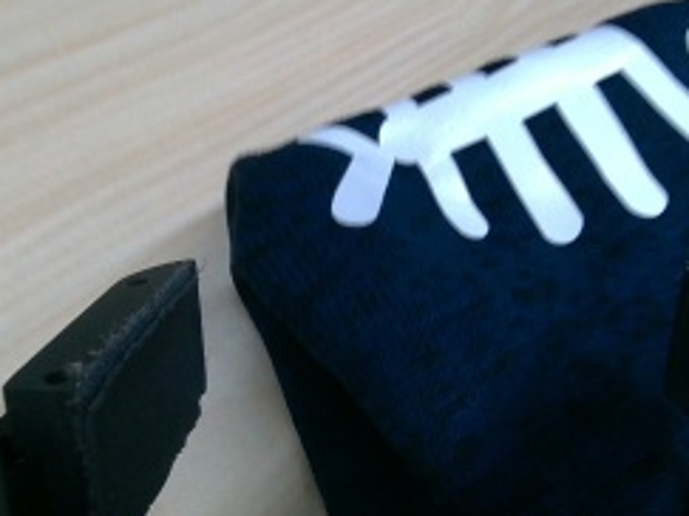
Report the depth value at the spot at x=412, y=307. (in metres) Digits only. 0.123
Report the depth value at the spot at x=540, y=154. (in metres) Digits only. 0.144
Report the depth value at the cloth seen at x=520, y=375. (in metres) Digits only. 0.121
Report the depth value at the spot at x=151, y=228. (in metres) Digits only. 0.172
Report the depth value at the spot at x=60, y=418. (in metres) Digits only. 0.065
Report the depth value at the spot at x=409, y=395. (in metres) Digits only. 0.109
